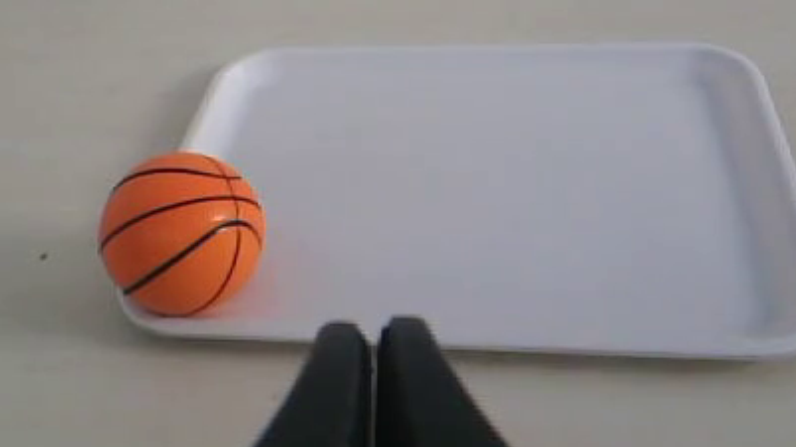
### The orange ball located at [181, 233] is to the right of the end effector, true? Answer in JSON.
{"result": false}

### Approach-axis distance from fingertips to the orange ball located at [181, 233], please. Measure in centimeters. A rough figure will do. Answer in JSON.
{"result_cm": 20}

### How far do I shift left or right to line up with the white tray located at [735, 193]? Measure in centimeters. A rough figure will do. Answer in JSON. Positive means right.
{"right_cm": 15}

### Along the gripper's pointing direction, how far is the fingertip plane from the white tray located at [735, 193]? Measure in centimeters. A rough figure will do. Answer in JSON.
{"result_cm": 26}

